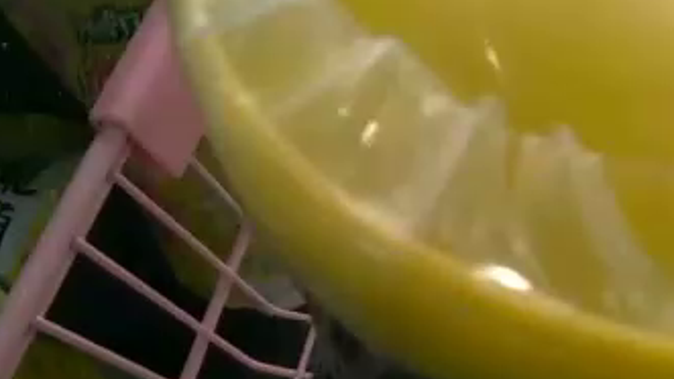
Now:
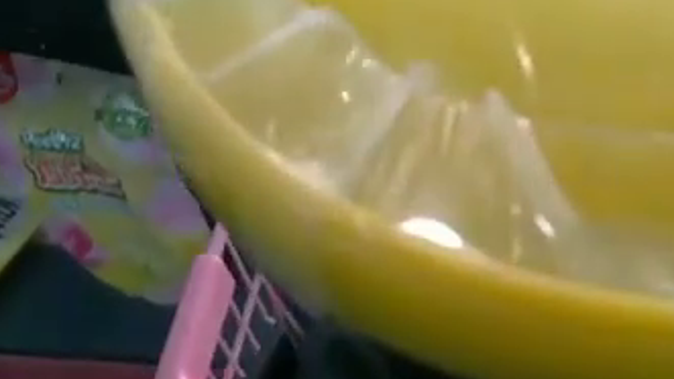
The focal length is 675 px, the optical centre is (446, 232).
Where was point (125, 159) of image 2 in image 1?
out of view
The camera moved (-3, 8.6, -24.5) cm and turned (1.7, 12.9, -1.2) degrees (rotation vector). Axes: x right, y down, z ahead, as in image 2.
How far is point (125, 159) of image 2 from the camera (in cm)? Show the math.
Same point in image 1: out of view, so can't triangulate
Depth ~ 42.2 cm
